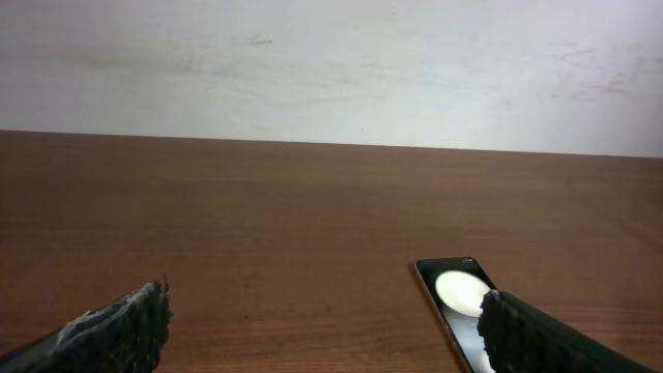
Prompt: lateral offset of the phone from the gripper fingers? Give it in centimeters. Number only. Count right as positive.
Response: 11.3

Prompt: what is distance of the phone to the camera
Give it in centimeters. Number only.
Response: 29.7

